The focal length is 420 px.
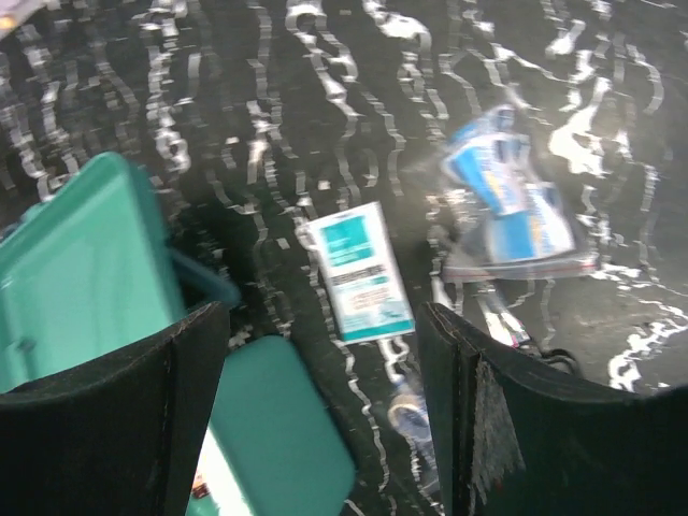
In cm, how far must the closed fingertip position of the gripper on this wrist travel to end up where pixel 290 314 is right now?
21.1

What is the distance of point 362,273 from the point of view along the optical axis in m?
0.32

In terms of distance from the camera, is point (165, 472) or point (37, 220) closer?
point (165, 472)

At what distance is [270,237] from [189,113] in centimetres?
12.8

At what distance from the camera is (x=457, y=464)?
0.330 ft

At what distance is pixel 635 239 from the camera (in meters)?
0.26

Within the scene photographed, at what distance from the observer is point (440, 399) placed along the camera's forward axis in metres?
0.12

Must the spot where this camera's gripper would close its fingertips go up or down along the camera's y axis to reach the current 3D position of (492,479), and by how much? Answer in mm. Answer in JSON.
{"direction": "down", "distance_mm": 24}

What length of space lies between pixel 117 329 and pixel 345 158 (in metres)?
0.21

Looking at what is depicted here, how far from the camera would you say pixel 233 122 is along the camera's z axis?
1.133 ft

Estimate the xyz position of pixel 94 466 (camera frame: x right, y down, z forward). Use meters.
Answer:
(-0.039, 0.032, 0.065)

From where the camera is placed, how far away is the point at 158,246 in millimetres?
271

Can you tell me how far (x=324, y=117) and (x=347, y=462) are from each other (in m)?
0.27

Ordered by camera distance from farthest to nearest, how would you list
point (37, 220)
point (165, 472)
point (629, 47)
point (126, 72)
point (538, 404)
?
point (126, 72), point (37, 220), point (629, 47), point (165, 472), point (538, 404)

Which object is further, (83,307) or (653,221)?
(83,307)

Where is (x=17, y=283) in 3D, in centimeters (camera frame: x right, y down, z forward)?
(-28.2, 1.8, 36.0)

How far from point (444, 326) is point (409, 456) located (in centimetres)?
26.3

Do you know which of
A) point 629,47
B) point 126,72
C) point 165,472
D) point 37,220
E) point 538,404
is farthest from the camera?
point 126,72

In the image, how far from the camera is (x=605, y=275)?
0.875 ft

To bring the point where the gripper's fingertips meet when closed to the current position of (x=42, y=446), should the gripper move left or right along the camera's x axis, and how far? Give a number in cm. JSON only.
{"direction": "left", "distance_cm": 3.1}

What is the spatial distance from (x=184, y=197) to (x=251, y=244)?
7.9 cm

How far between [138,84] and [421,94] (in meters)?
0.26

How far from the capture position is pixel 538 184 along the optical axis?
0.26 meters

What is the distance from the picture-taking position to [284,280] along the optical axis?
0.35 metres

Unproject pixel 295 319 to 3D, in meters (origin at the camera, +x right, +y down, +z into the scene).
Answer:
(-0.042, 0.048, 0.355)

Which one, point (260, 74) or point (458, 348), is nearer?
point (458, 348)

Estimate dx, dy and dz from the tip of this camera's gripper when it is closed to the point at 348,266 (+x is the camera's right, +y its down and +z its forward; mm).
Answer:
(11, -14, 176)
